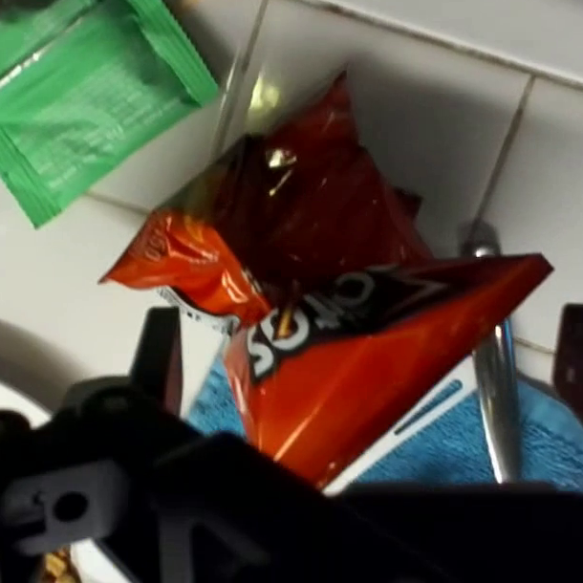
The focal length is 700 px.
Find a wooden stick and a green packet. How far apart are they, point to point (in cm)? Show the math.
Wooden stick: at (185, 1), depth ≈ 28.9 cm
Green packet: at (71, 75), depth ≈ 28.4 cm
Gap across the image ≈ 5.6 cm
Depth gap = 28.9 − 28.4 = 0.5 cm
Straight-line distance = √(gap across the image² + depth gap²) = √(5.6² + 0.5²) = 5.6 cm
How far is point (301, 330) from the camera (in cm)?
22.2
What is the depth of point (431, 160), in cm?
28.5
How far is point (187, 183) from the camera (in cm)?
30.5
